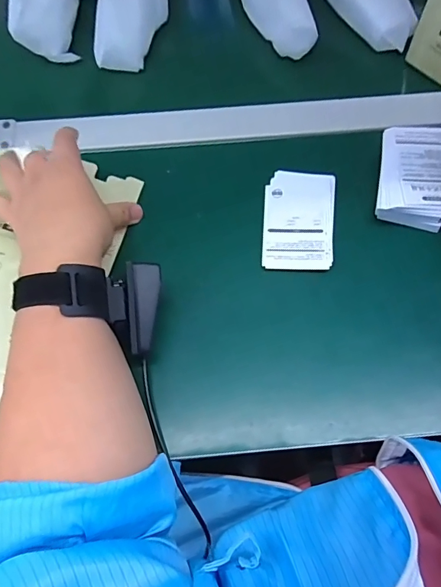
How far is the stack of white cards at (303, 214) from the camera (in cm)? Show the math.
Endpoints: (298, 172), (298, 271)
True span ≈ 9.0 cm
Span in pixels = 271 - 172 = 99 px
Focal length ≈ 420 px
Distance from the camera = focal length * true span / span in pixels = 420 * 9.0 / 99 = 38.2 cm
